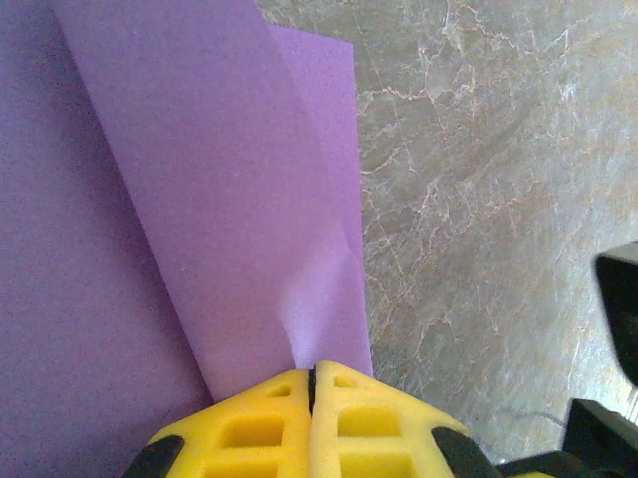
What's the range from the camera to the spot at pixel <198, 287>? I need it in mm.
74 millimetres.
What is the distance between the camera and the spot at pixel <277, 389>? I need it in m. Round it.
0.08 metres.
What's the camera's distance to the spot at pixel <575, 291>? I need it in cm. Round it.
27 centimetres.
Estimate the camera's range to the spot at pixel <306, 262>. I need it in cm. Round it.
9 centimetres.
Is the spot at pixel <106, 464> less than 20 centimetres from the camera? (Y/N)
Y.
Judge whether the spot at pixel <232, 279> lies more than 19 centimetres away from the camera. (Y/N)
N.
